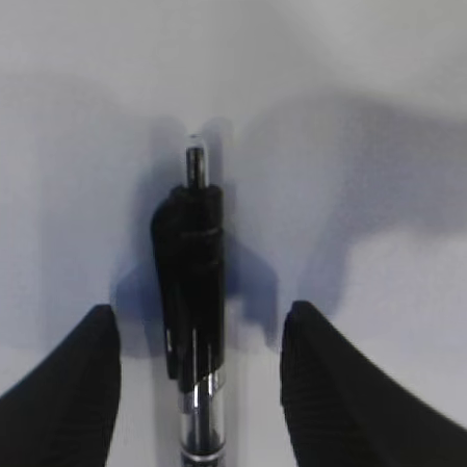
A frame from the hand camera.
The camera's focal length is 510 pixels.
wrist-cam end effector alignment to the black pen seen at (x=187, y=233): Left 0.2 cm, then up 2.5 cm.
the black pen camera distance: 10.7 cm.
